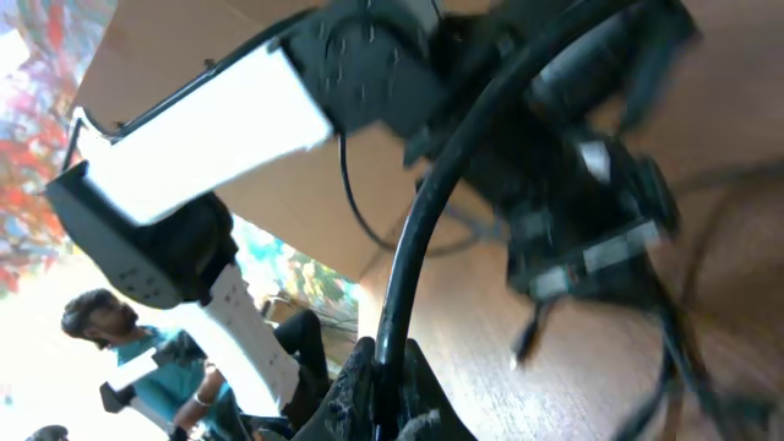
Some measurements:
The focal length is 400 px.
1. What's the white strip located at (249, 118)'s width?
approx. 0.048 m
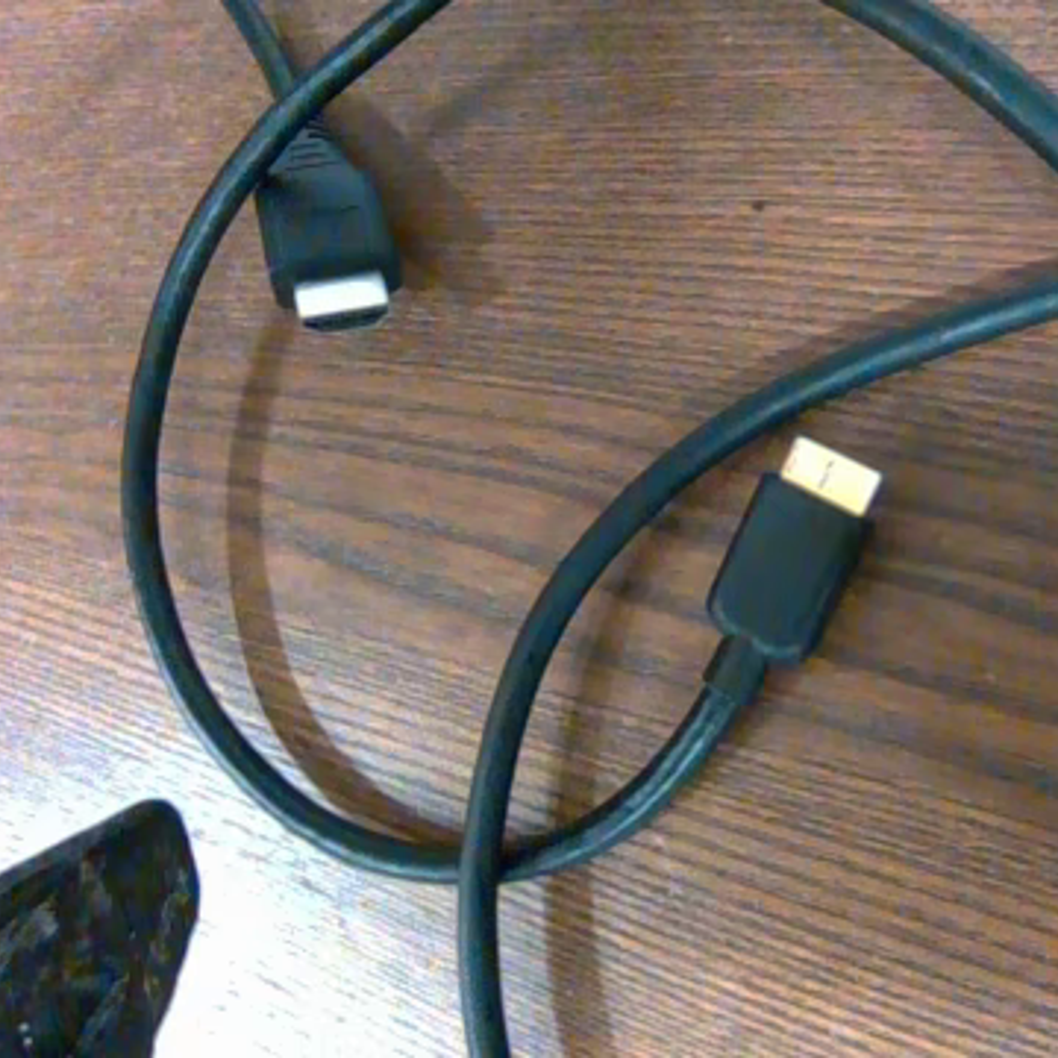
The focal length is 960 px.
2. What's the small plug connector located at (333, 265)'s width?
approx. 0.020 m
